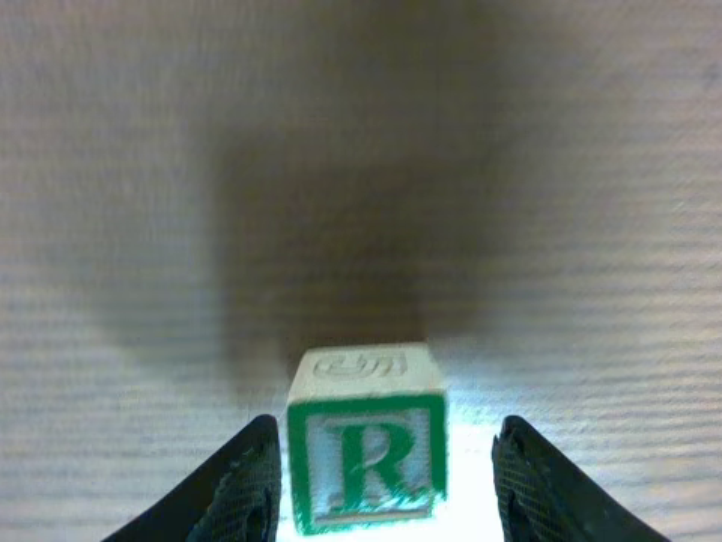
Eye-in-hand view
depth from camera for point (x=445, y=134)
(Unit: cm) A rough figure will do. 11 cm
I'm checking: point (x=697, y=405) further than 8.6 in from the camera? no
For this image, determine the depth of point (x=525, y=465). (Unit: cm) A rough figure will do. 7 cm
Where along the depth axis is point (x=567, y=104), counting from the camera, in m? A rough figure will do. 0.11 m
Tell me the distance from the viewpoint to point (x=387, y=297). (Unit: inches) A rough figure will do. 5 in
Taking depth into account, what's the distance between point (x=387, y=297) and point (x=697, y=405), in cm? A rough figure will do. 9 cm
